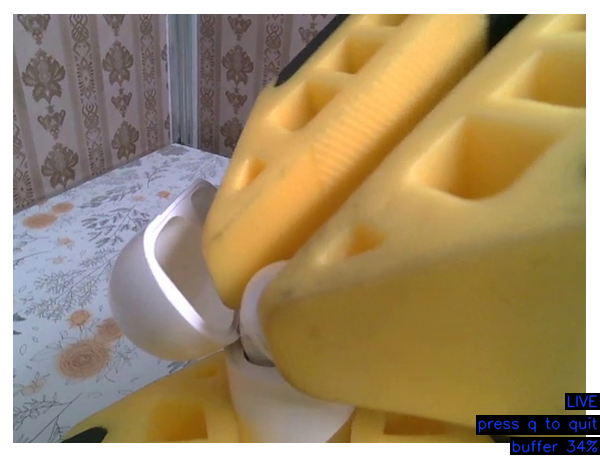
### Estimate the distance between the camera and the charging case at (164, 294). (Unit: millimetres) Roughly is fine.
55

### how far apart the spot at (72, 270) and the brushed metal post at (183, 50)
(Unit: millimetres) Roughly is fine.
503

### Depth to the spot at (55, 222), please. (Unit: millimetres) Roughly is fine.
567

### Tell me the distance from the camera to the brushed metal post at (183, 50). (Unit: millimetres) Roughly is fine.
806

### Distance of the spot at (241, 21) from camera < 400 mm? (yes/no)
No.

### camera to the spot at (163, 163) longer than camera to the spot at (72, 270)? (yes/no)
Yes.

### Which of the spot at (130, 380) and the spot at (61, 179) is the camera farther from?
spot at (61, 179)

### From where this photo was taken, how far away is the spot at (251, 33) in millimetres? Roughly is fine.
758

